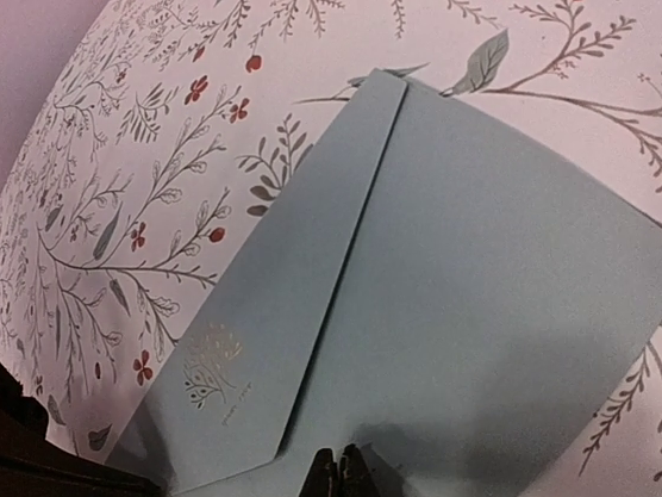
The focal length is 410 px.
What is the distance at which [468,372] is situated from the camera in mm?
89

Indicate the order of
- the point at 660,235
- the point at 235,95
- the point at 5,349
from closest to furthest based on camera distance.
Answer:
the point at 660,235, the point at 235,95, the point at 5,349

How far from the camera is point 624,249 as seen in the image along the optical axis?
0.251 feet

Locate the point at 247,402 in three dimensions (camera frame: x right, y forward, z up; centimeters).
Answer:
(-2.6, 11.7, -4.7)

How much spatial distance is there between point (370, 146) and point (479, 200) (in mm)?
39

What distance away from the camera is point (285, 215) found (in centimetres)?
13.2

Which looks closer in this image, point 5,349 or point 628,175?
point 628,175

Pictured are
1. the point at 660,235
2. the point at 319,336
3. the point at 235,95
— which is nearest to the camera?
the point at 660,235

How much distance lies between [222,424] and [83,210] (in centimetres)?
18.0

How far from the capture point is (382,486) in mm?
90

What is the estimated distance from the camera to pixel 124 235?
186mm

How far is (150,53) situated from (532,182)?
264mm

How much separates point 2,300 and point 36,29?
371 millimetres

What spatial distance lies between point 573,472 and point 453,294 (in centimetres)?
5.2

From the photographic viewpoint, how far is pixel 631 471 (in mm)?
62

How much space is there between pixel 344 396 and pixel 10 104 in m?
0.597

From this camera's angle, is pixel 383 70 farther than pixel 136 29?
No

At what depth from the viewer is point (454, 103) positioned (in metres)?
0.111

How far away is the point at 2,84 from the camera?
0.396 meters

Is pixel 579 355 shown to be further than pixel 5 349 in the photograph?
No

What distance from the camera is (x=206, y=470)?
0.388 feet

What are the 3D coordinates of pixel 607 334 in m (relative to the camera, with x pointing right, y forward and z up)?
(0.061, 0.074, -0.019)

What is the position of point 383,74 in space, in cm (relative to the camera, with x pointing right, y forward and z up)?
(1.8, 12.7, 5.8)
